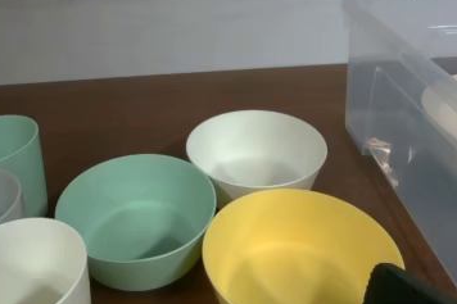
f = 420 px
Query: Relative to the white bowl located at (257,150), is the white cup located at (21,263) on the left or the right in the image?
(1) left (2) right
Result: 1
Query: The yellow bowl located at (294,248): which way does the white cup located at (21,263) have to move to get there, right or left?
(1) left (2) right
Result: 2
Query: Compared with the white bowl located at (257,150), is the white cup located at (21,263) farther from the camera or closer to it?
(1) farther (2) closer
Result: 2
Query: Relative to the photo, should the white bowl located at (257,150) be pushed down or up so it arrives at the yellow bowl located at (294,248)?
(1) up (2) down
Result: 2
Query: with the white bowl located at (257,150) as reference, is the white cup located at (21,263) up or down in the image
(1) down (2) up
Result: 1
